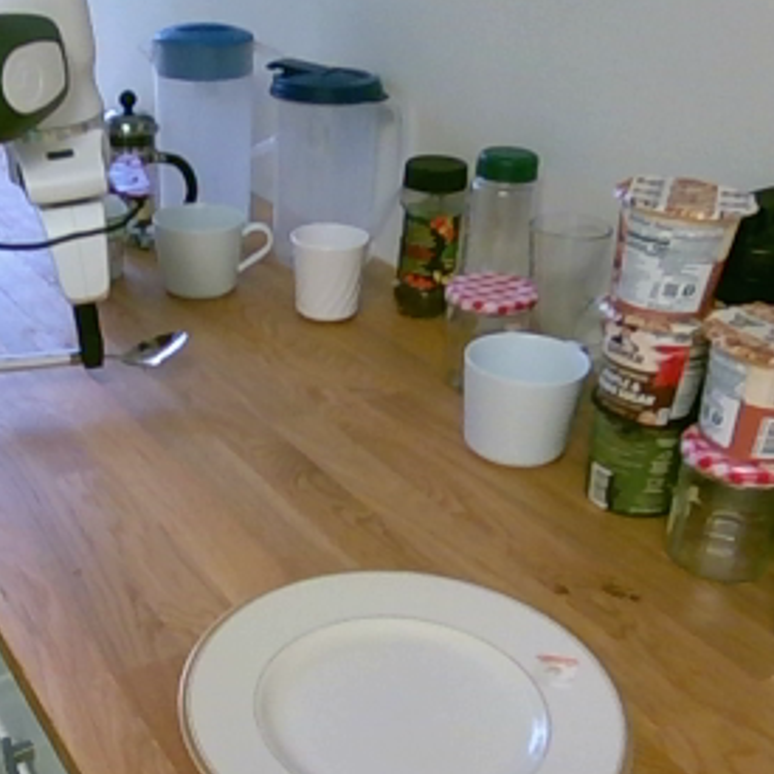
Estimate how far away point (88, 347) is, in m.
0.99
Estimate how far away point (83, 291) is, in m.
0.87
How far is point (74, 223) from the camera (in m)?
0.85
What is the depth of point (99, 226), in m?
0.85
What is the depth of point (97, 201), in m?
0.85
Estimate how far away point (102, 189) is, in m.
0.84
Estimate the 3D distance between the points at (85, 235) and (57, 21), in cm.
15.4
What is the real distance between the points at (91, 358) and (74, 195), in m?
0.19
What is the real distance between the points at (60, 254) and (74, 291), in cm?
3.1
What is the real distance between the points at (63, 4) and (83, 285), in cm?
20.4
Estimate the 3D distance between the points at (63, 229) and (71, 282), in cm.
4.2
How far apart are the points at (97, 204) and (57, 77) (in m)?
0.10
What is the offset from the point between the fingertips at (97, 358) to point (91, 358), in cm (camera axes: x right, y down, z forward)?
-0.4, 0.2, -1.2
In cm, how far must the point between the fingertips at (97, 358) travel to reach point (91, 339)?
3.0
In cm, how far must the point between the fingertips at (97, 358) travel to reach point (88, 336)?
3.3
